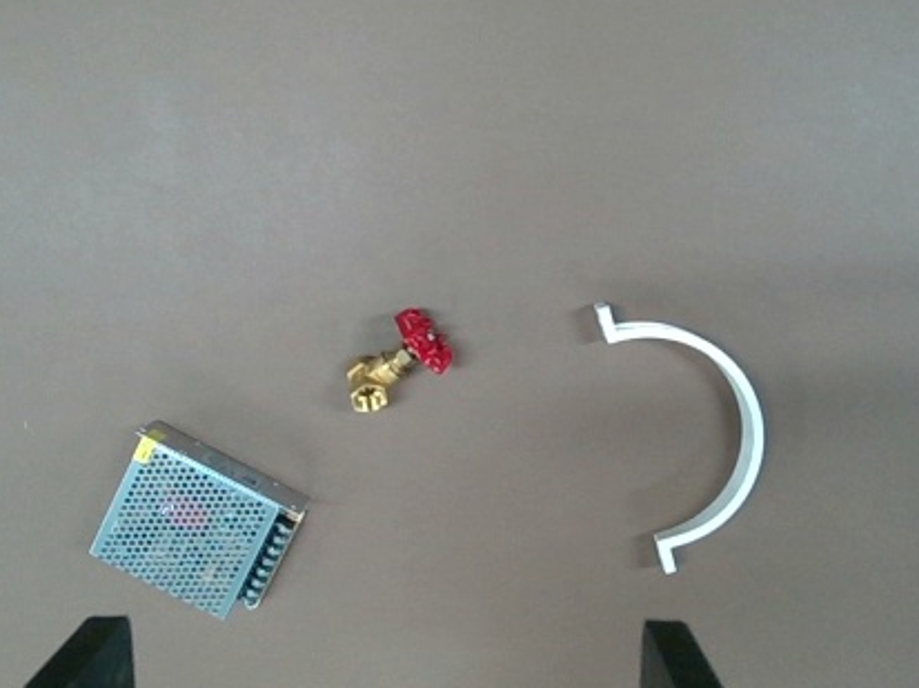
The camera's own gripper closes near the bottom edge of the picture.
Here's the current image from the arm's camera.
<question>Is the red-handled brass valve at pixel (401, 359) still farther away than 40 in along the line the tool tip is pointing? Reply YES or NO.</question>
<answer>NO</answer>
